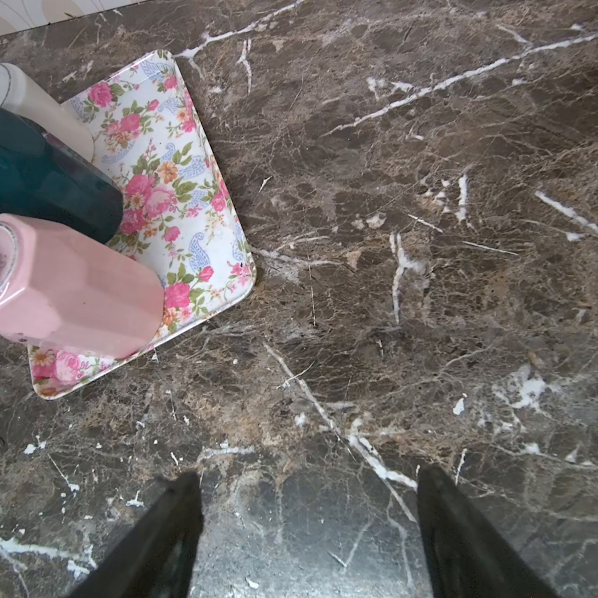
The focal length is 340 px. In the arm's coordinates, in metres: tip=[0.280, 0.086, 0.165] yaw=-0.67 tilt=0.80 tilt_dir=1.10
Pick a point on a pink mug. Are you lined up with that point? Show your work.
Pink mug: pixel (74, 300)
Spot straight below the gripper: (353, 442)
Gap right in the image ≈ -0.169 m
Gap up in the image ≈ 0.086 m
Image right, in the arm's axes = (cos(yaw), sin(yaw)) = (cos(-0.67), sin(-0.67)) = (0.784, -0.621)
Image up, in the arm's axes = (-sin(yaw), cos(yaw)) = (0.621, 0.784)
Move = gap right * image right + gap up * image up = -0.169 * (0.784, -0.621) + 0.086 * (0.621, 0.784) = (-0.079, 0.172) m
Goal = tip + move = (0.280, 0.086) + (-0.079, 0.172) = (0.201, 0.258) m
Distance to move = sqrt((-0.079)^2 + 0.172^2) = 0.189 m
Lined up (within 0.02 m)? 0.189 >= 0.02, so no
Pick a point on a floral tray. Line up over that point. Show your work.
Floral tray: pixel (180, 233)
Spot straight below the gripper: (353, 442)
Gap right in the image ≈ -0.149 m
Gap up in the image ≈ 0.168 m
Image right, in the arm's axes = (cos(yaw), sin(yaw)) = (cos(-0.67), sin(-0.67)) = (0.784, -0.621)
Image up, in the arm's axes = (-sin(yaw), cos(yaw)) = (0.621, 0.784)
Move = gap right * image right + gap up * image up = -0.149 * (0.784, -0.621) + 0.168 * (0.621, 0.784) = (-0.012, 0.224) m
Goal = tip + move = (0.280, 0.086) + (-0.012, 0.224) = (0.268, 0.310) m
Distance to move = sqrt((-0.012)^2 + 0.224^2) = 0.224 m
Already lined up (within 0.02 m)? 0.224 >= 0.02, so no
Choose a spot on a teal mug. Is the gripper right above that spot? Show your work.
Teal mug: pixel (8, 169)
Spot straight below the gripper: (353, 442)
Gap right in the image ≈ -0.231 m
Gap up in the image ≈ 0.177 m
Image right, in the arm's axes = (cos(yaw), sin(yaw)) = (cos(-0.67), sin(-0.67)) = (0.784, -0.621)
Image up, in the arm's axes = (-sin(yaw), cos(yaw)) = (0.621, 0.784)
Move = gap right * image right + gap up * image up = -0.231 * (0.784, -0.621) + 0.177 * (0.621, 0.784) = (-0.071, 0.282) m
Goal = tip + move = (0.280, 0.086) + (-0.071, 0.282) = (0.209, 0.368) m
Distance to move = sqrt((-0.071)^2 + 0.282^2) = 0.291 m
Lined up (within 0.02 m)? 0.291 >= 0.02, so no
